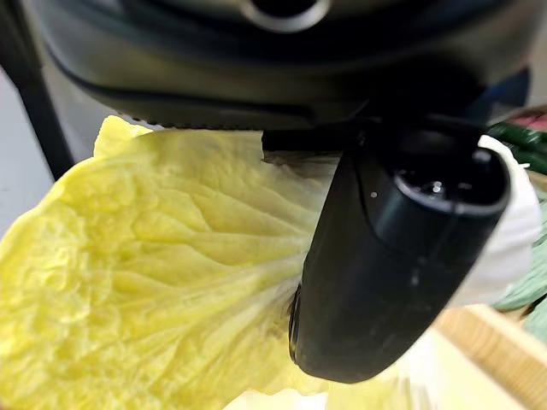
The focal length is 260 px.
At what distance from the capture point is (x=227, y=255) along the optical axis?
0.097 metres

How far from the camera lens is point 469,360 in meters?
0.235

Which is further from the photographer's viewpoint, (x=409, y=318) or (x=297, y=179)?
(x=297, y=179)

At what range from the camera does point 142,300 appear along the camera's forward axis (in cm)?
9.6

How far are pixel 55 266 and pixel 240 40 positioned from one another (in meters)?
0.099

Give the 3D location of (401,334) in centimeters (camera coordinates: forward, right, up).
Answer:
(6.5, 2.8, -2.9)

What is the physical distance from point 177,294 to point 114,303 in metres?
0.022

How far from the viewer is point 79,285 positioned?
92 millimetres

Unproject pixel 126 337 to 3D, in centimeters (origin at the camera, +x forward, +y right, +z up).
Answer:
(9.6, -5.9, -4.5)

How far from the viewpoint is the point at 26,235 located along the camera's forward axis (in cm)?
9.0

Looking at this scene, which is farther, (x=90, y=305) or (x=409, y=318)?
(x=90, y=305)

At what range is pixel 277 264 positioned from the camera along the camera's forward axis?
0.096 metres

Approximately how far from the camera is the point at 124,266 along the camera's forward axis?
9.5 centimetres

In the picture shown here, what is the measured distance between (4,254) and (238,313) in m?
0.085

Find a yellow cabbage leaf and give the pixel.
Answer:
[146,283]

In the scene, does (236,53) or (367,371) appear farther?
(367,371)

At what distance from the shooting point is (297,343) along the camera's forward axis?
0.088 metres
